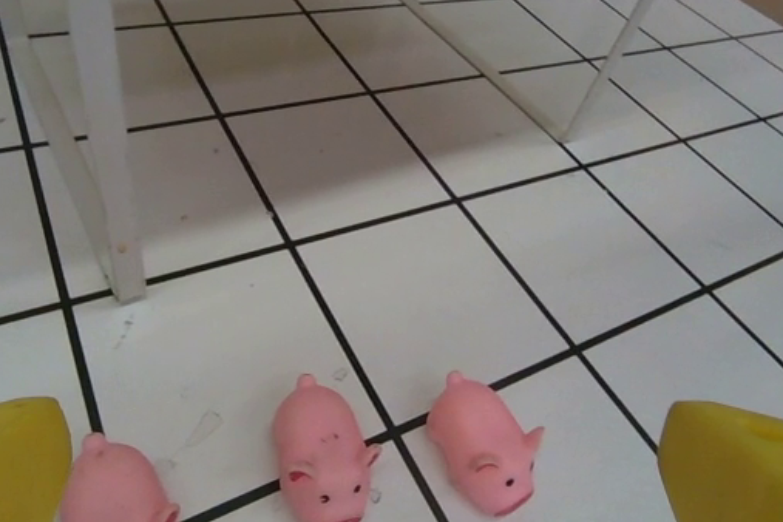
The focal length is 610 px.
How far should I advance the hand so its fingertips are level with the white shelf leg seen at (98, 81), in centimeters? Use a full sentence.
Along the tool axis, the white shelf leg seen at (98, 81) sits beyond the tool tip by 10.7 cm.
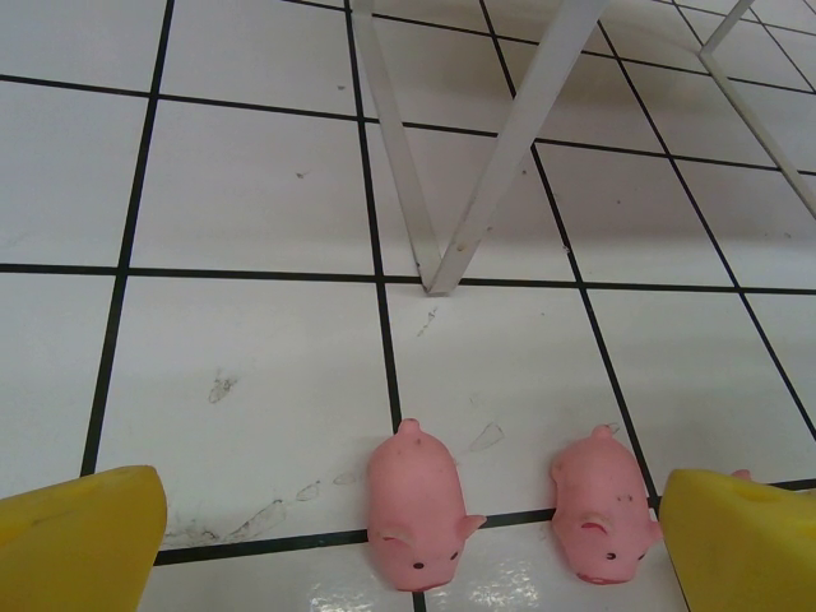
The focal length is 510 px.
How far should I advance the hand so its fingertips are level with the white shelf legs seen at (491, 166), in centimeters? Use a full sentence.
Along the tool axis, the white shelf legs seen at (491, 166) sits beyond the tool tip by 9.1 cm.
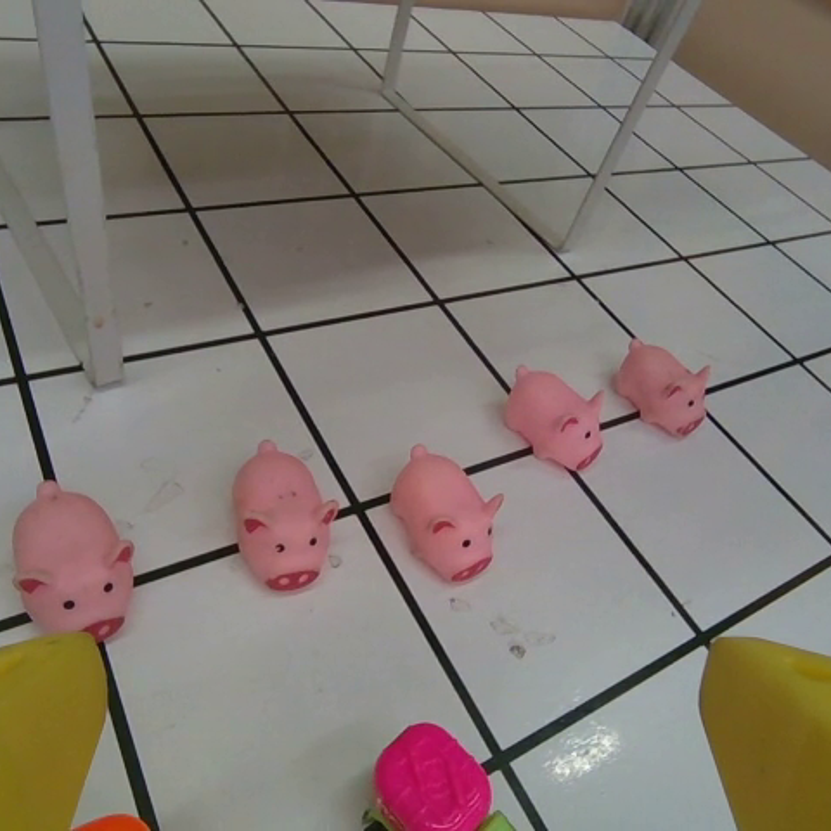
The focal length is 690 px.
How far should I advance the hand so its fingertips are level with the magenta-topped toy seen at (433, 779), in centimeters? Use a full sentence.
Along the tool axis, the magenta-topped toy seen at (433, 779) sits beyond the tool tip by 4.6 cm.
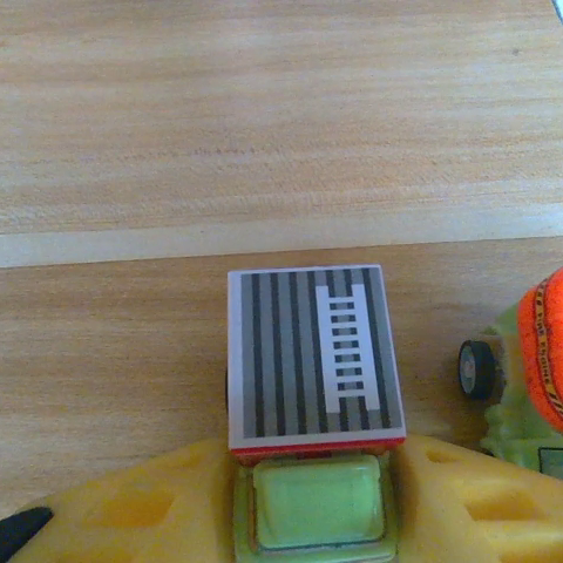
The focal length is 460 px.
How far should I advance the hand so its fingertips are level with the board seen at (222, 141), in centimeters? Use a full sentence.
Along the tool axis, the board seen at (222, 141) sits beyond the tool tip by 7.3 cm.
